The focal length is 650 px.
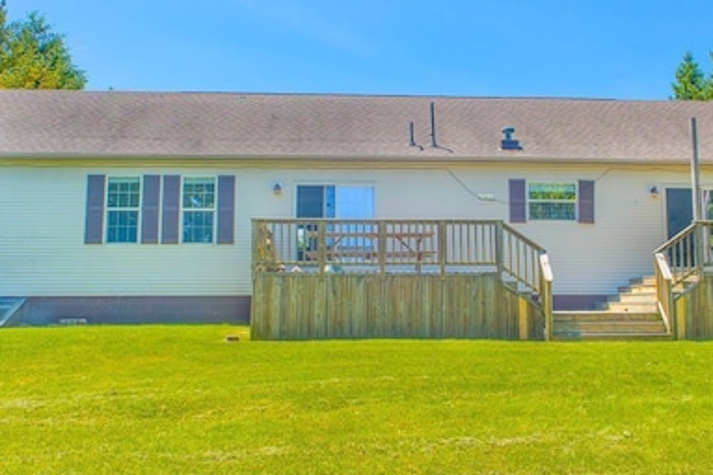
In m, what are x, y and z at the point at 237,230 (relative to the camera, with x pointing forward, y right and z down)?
(12.12, -2.15, -0.16)

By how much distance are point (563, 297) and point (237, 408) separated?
320 inches

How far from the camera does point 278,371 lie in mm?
6732

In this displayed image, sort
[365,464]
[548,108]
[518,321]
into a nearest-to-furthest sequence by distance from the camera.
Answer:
[365,464]
[518,321]
[548,108]

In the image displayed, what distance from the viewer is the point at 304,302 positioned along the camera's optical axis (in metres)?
9.17

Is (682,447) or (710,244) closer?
(682,447)

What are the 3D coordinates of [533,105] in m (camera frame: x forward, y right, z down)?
(14.71, 4.14, -3.09)

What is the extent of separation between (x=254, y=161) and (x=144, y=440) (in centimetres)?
788

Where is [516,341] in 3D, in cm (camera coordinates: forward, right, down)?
(868, 217, 139)

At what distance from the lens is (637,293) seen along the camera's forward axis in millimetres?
10783

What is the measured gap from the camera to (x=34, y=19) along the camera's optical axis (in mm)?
29236

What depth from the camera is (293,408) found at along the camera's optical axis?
17.9ft

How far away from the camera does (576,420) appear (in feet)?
16.3

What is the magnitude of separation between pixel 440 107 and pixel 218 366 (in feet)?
30.2

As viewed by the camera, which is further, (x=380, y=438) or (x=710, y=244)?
(x=710, y=244)

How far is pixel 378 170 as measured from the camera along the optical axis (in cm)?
1224

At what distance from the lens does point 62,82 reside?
84.3ft

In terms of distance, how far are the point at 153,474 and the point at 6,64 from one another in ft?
87.8

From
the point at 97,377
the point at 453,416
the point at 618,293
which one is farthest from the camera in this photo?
the point at 618,293

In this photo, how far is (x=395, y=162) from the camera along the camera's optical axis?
39.9 feet

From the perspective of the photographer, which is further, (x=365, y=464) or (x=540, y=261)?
(x=540, y=261)

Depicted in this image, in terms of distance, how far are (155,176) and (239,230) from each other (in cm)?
183

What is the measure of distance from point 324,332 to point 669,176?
7.57m
